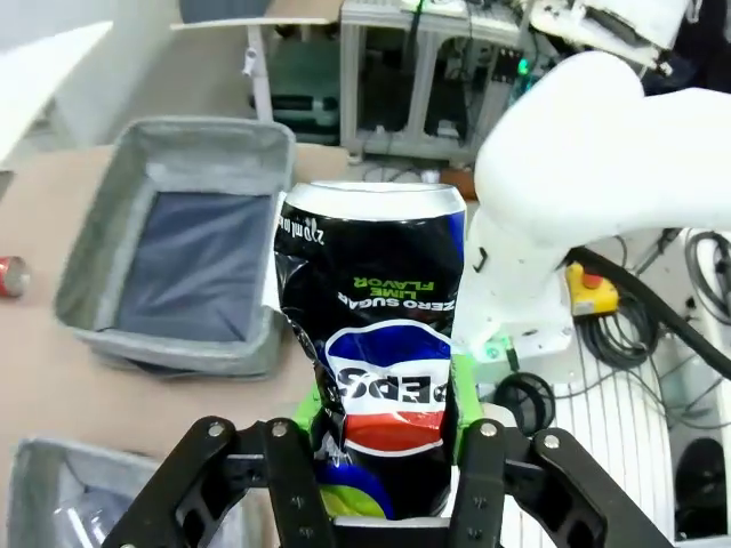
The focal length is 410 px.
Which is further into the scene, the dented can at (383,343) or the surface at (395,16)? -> the surface at (395,16)
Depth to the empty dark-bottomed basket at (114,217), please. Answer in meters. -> 0.436 m
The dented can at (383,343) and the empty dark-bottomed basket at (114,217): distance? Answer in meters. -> 0.460 m
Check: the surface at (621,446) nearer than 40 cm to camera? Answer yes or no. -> no
